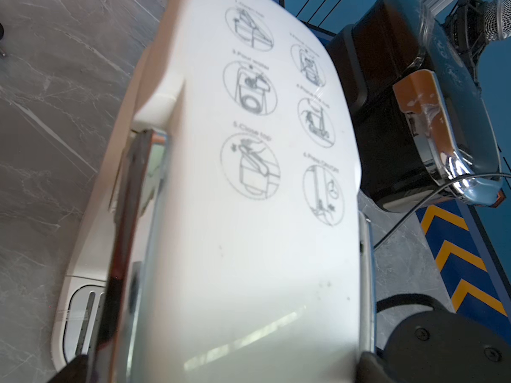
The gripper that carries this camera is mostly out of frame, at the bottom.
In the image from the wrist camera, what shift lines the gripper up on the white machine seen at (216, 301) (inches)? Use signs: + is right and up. -0.1, 1.4
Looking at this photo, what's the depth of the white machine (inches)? 2.8
